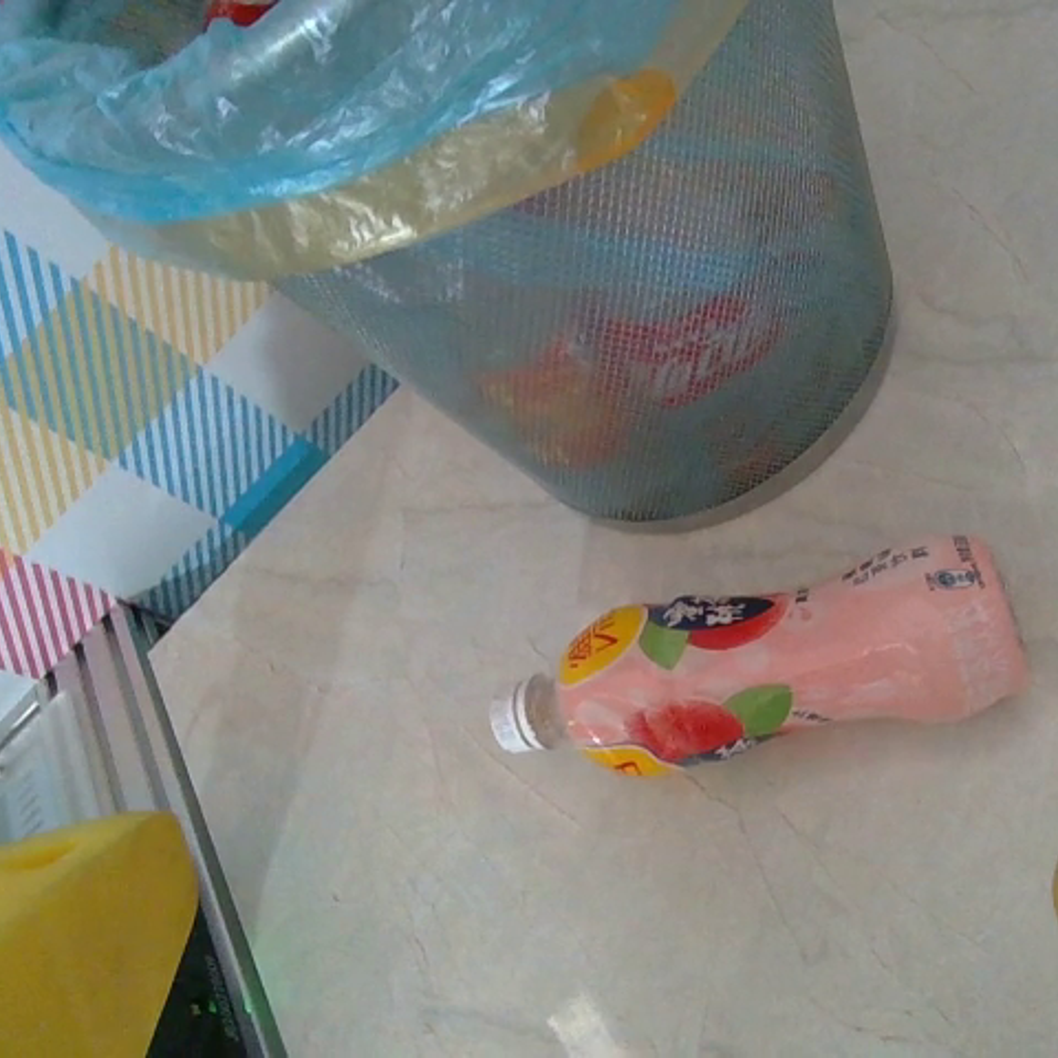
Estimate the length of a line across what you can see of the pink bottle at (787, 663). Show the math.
Physical size ≈ 20.3 cm
Endpoints: (495, 729), (1009, 614)
Size in pixels = √((1009 − 495)² + (729 − 614)²) = 527 px
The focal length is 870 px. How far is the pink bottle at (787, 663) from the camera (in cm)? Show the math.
Distance from the camera = focal length × physical size ÷ size in pixels = 870 × 20.3 ÷ 527 = 33.5 cm
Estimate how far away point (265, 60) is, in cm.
18.2
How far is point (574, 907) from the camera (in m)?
0.36
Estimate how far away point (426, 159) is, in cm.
20.4
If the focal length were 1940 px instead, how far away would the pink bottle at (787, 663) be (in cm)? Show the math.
Distance from the camera = focal length × physical size ÷ size in pixels = 1940 × 20.3 ÷ 527 = 74.7 cm
